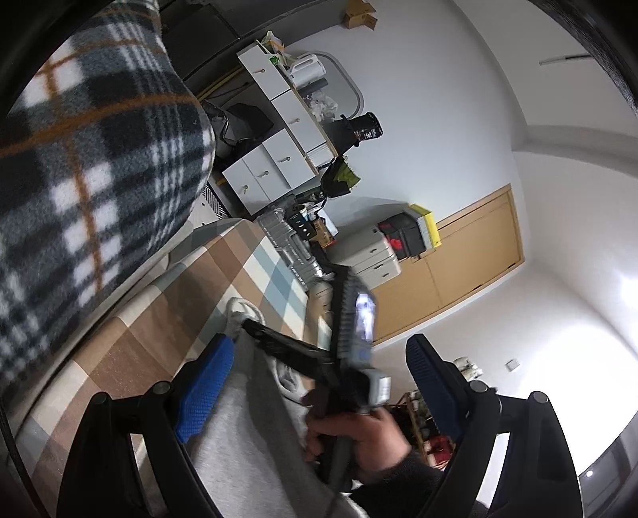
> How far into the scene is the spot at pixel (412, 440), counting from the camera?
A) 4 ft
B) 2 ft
A
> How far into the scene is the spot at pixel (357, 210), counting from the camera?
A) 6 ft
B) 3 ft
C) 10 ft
A
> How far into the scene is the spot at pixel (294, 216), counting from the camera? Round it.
4 ft
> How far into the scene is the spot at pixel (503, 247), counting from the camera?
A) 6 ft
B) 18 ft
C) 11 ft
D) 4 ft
A
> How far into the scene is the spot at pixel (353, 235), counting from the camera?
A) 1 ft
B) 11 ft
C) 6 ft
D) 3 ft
C
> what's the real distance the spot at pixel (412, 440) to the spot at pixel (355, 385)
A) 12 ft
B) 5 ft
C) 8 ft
B
